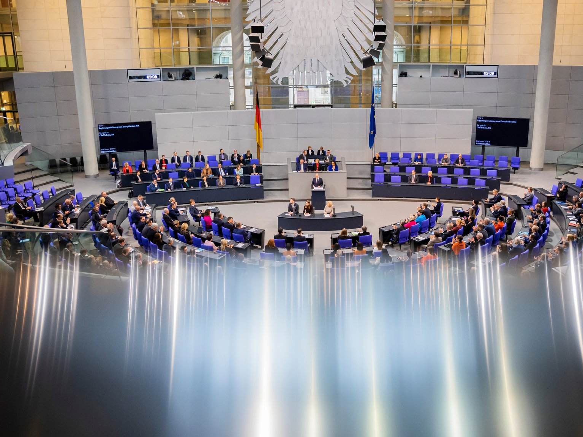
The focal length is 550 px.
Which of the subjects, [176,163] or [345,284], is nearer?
[345,284]

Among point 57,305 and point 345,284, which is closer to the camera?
point 57,305

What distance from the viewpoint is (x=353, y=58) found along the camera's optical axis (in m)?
8.56

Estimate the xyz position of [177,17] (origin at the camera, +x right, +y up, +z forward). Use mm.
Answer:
(-4785, 8462, 23615)

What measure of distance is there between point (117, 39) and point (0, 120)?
582 centimetres

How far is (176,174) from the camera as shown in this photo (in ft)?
61.7

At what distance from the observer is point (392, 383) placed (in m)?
4.84

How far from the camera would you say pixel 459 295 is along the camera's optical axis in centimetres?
624

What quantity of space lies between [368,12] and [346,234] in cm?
546

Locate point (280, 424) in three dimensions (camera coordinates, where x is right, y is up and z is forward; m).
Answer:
(-0.09, -1.65, 4.46)

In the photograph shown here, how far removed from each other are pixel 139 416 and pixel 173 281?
10.2 feet

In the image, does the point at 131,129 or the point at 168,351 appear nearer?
the point at 168,351

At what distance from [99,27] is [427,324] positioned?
21.7m

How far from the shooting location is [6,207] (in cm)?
1501

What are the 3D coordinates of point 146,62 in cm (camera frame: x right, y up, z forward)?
(-617, 668, 2404)

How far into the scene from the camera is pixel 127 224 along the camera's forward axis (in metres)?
16.3

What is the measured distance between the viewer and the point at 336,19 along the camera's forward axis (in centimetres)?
816

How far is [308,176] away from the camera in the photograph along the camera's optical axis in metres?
17.8

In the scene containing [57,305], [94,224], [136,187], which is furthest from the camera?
[136,187]

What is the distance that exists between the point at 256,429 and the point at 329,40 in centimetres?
585

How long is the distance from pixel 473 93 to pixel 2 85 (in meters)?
18.6

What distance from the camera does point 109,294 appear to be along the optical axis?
6.50 meters

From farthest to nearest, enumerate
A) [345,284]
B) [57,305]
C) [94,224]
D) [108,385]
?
1. [94,224]
2. [345,284]
3. [57,305]
4. [108,385]
